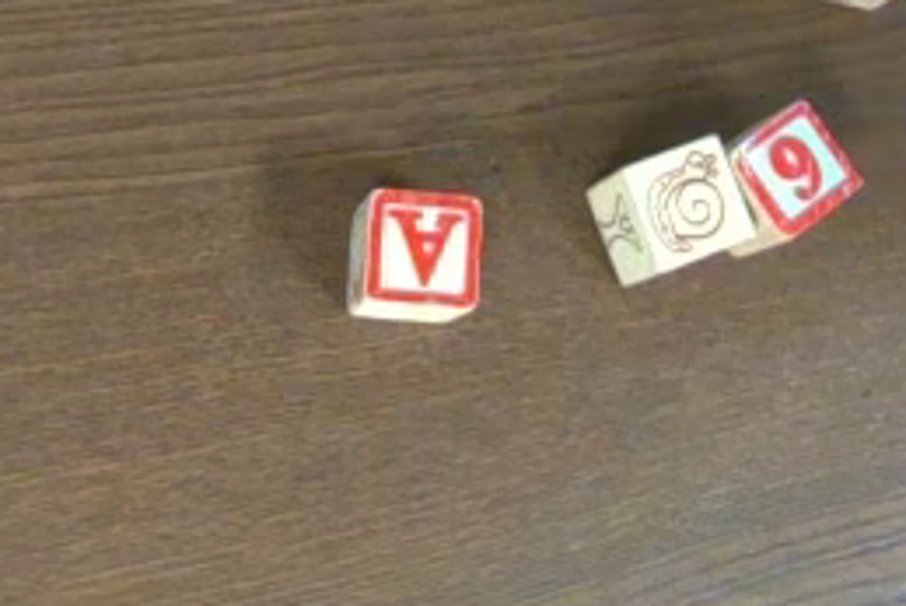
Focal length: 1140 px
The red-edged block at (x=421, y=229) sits 11.6 inches from the camera.
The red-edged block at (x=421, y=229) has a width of 1.3 inches.
